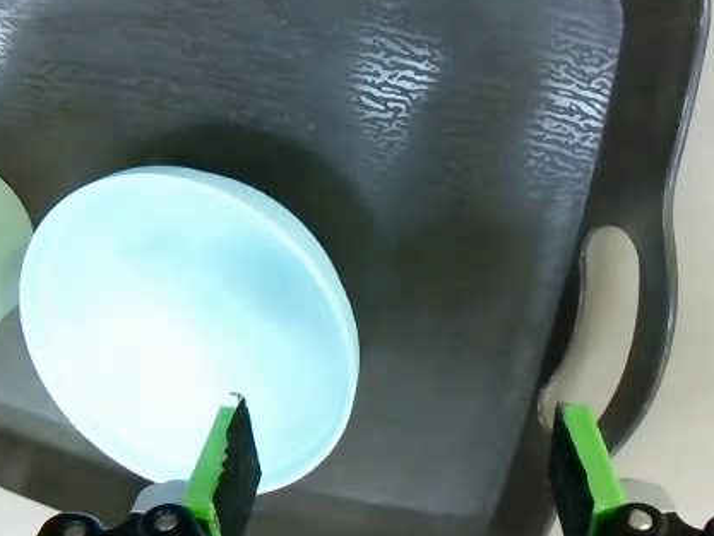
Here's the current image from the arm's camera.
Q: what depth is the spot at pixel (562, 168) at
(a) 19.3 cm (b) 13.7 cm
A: a
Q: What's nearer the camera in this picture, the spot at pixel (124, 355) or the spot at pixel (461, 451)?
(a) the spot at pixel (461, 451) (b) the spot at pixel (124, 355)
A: b
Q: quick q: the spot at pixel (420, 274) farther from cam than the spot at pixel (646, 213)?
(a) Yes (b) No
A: a
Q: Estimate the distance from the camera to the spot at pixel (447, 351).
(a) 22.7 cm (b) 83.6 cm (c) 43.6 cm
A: a
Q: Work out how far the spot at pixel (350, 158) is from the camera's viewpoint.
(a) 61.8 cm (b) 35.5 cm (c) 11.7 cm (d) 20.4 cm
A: d
